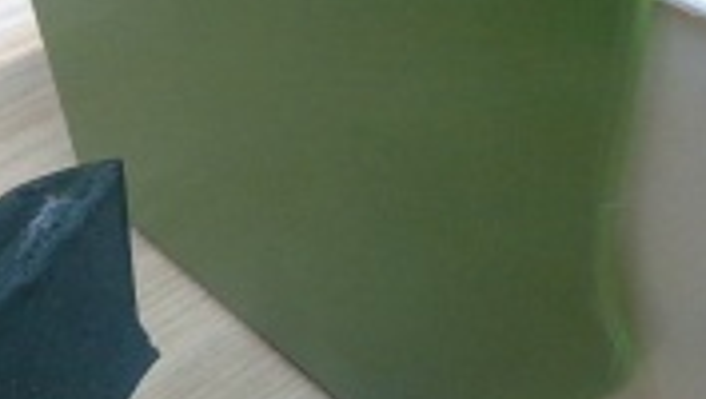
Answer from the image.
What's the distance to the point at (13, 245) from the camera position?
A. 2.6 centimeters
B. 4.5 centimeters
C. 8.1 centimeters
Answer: C
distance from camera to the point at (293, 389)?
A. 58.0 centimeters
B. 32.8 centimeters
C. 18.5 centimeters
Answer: C
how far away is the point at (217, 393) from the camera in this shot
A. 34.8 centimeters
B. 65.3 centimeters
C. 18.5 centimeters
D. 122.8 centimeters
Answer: C
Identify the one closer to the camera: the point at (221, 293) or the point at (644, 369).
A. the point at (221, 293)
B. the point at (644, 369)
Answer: B
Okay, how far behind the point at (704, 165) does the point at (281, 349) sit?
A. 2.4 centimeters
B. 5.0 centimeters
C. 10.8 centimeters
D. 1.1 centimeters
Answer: C
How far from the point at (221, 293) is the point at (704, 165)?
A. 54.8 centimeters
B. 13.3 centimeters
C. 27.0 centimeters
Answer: B
